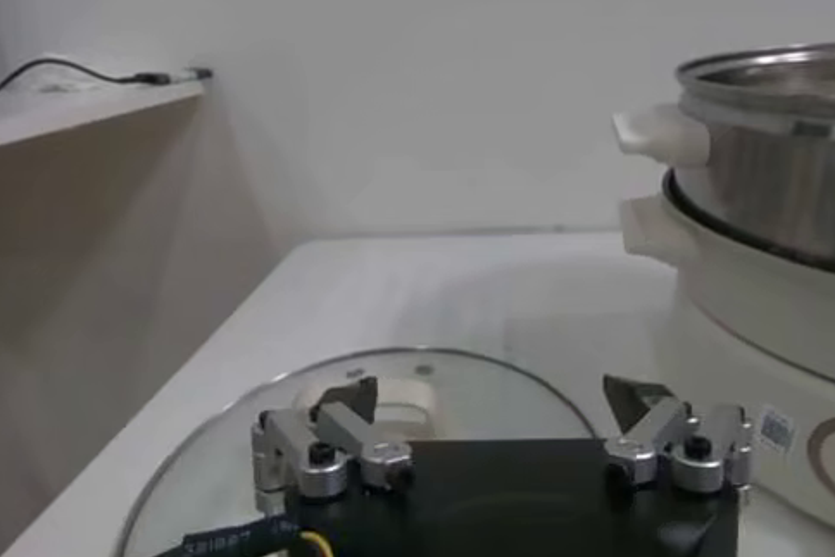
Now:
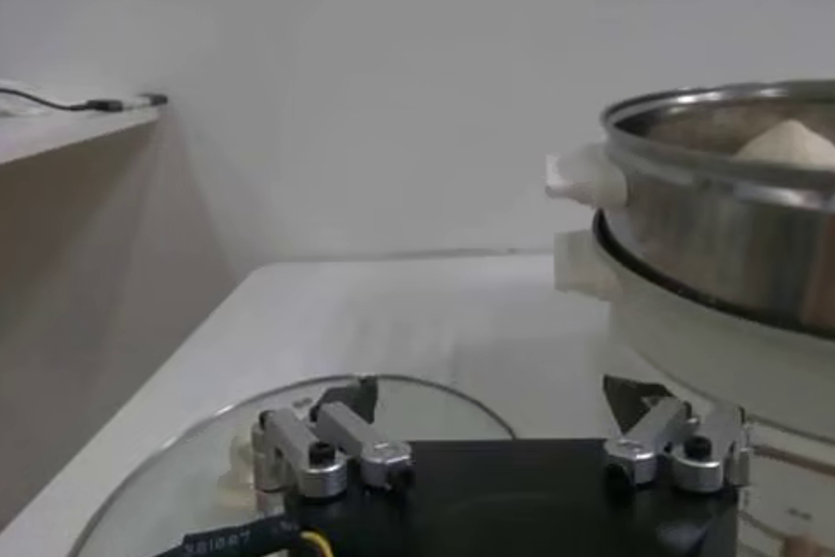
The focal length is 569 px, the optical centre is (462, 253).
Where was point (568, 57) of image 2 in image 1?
[621, 24]
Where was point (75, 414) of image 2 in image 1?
[121, 389]
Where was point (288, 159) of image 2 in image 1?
[332, 133]
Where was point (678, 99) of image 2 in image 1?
[758, 59]
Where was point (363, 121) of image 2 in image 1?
[407, 94]
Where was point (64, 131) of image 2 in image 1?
[112, 103]
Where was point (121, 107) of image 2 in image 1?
[168, 81]
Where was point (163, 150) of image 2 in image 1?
[207, 125]
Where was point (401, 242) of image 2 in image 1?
[444, 218]
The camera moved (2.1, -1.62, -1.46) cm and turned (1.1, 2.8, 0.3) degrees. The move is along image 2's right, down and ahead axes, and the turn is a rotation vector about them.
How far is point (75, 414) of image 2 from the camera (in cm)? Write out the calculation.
In image 1: (121, 389)
Lens distortion: small
Without the rotation = (121, 389) rotated by (-1.1, -2.8, -0.3) degrees = (81, 407)
Shift in y = 407 - 414 = -7 px, too small to triangulate
Depth ≈ 85.5 cm
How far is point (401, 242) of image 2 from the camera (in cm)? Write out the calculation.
In image 1: (444, 218)
Lens distortion: small
Without the rotation = (444, 218) rotated by (-1.1, -2.8, -0.3) degrees = (416, 229)
Shift in x = 416 - 401 = 15 px
Pixels from centre = 416 - 462 = -46 px
Depth = (focal length · move right - pixels from centre · move ahead) / shift = (569 · 2.1 - (-46) · (-1.46)) / 15 = (1194.9 - 67.16) / 15 = 1127.74 / 15 = 75.2 cm
